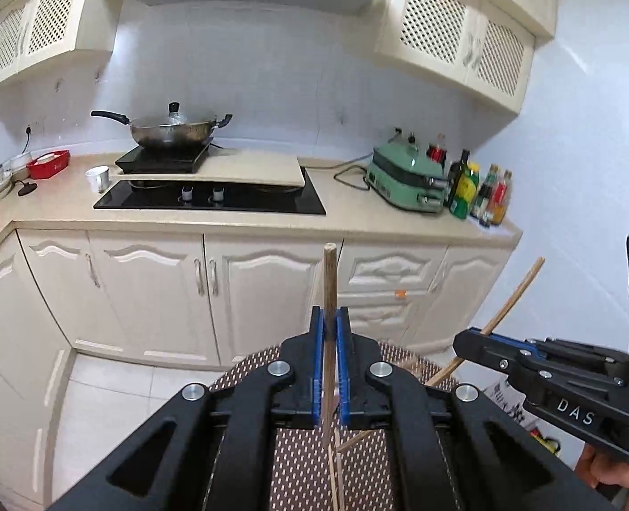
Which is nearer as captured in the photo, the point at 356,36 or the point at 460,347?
the point at 460,347

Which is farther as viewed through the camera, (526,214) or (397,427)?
(526,214)

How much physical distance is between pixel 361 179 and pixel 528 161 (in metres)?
0.778

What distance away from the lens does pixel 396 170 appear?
36.12 inches

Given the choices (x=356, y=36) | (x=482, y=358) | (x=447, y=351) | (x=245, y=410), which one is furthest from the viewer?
(x=447, y=351)

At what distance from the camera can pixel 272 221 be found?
744 mm

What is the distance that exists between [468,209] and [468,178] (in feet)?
0.438

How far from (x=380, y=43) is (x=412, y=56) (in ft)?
0.415

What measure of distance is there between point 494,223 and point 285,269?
2.998 ft

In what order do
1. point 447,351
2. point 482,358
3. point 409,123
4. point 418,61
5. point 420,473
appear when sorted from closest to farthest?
1. point 420,473
2. point 482,358
3. point 418,61
4. point 409,123
5. point 447,351

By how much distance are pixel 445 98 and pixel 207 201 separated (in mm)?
1183

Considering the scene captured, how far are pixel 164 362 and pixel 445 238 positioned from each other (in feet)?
4.061

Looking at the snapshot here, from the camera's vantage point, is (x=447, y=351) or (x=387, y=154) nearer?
(x=387, y=154)

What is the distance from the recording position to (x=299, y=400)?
0.071 metres

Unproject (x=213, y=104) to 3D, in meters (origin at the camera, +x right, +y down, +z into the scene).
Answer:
(-0.435, -0.631, 0.989)

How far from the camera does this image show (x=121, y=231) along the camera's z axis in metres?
0.654

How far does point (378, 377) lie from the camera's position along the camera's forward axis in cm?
7.3

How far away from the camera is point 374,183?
1058 millimetres

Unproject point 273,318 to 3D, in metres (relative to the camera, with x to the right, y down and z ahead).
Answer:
(-0.146, 0.223, 0.952)

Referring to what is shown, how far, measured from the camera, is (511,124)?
932 millimetres

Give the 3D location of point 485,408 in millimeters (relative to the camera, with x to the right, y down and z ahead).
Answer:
(44, 40, 53)

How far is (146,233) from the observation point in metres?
0.675

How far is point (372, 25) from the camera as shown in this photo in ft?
2.299
